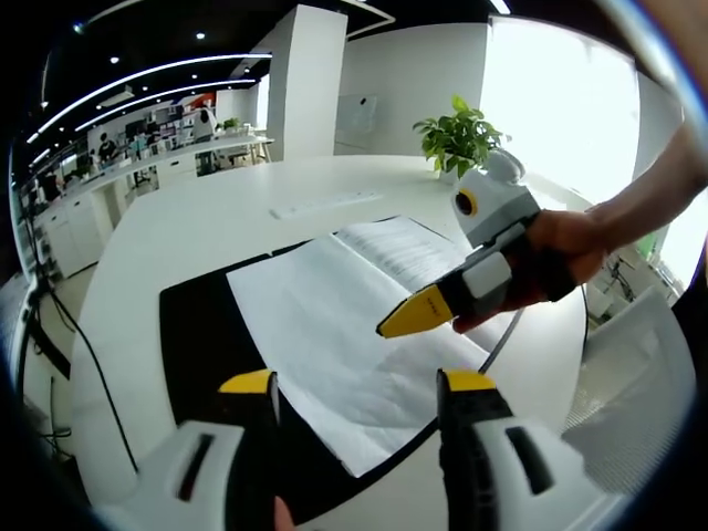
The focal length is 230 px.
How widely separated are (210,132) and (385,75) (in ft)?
10.413

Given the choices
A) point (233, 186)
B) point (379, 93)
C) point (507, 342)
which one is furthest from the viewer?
point (379, 93)

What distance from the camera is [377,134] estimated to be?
290.5 centimetres

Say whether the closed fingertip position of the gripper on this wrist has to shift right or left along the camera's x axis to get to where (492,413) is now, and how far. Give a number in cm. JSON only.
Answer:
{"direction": "right", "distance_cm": 4.5}

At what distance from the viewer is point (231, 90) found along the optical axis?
4771 millimetres

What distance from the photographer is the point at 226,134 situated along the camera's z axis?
130.80 inches

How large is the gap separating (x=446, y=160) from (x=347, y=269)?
695 mm

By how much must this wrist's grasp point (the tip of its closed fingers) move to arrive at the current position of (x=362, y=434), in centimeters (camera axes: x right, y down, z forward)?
(0.1, 7.5, 3.4)

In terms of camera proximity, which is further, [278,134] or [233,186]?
[278,134]

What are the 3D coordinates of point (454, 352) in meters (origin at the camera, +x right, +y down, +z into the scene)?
(0.100, 0.090, 0.215)

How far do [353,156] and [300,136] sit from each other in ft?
5.951

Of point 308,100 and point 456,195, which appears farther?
point 308,100

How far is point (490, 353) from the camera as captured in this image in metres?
0.213

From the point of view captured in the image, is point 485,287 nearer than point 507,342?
Yes

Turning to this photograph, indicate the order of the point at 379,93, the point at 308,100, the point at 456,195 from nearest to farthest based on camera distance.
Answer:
the point at 456,195, the point at 308,100, the point at 379,93

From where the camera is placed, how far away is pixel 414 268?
324 mm

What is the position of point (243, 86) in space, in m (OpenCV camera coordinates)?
(-3.428, -5.421, 4.876)

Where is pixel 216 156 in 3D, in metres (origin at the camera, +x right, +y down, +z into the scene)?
(-2.548, -1.979, 3.325)

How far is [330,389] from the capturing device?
0.593 ft

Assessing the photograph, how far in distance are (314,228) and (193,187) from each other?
57.1 cm

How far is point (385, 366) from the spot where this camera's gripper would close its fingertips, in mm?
97

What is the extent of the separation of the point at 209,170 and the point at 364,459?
4.625m

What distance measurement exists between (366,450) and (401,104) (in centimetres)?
327.1

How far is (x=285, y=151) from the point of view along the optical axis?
8.173ft

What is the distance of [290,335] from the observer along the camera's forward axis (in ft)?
0.740

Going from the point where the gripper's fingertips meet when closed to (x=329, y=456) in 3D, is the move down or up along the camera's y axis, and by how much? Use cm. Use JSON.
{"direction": "down", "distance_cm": 8.6}

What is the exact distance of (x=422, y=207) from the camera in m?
0.575
